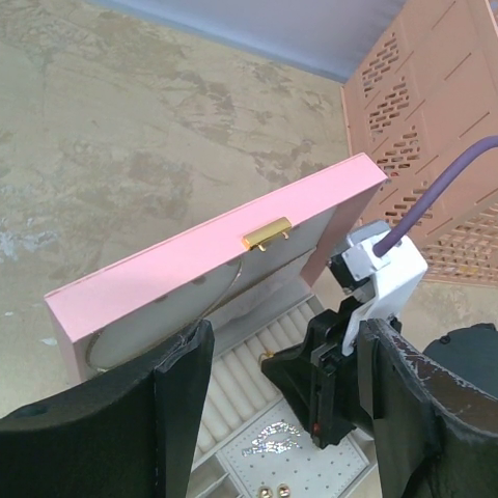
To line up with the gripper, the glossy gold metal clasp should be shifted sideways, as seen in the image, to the right.
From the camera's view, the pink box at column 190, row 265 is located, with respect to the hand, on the left.
